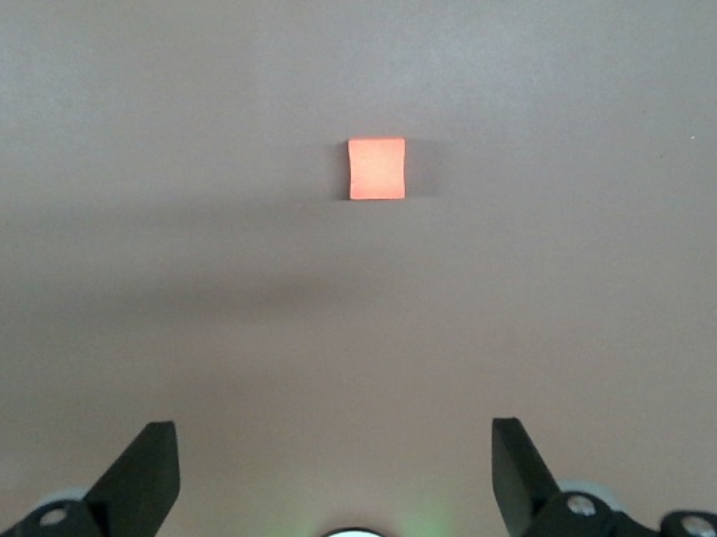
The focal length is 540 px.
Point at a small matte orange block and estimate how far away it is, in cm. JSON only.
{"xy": [375, 158], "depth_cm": 57.5}
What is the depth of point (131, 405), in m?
0.691
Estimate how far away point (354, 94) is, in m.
0.603
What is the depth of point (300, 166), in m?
0.622
